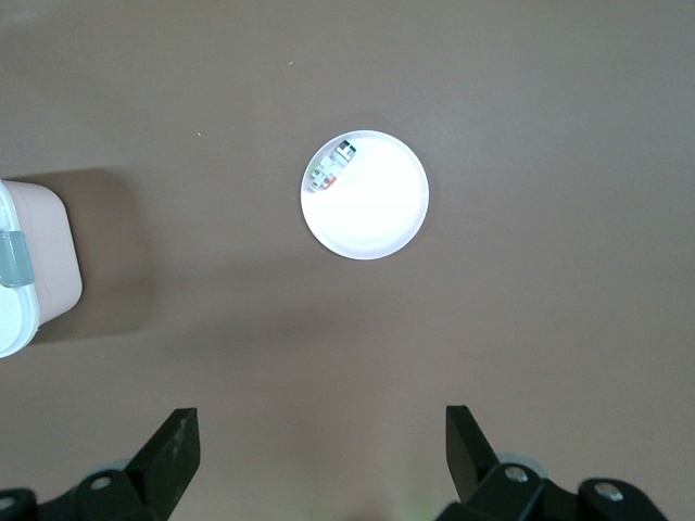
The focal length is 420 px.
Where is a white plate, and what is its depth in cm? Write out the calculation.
Location: (370, 212)
Opposite edges: (364, 130), (364, 258)
Size in the image = 258 - 130 = 128 px
Actual size: about 18.5 cm
Depth = focal length * actual size / size in the image = 420 * 18.5 / 128 = 60.7 cm
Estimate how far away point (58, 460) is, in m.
0.70
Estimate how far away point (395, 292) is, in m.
0.65
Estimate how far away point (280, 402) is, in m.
0.68
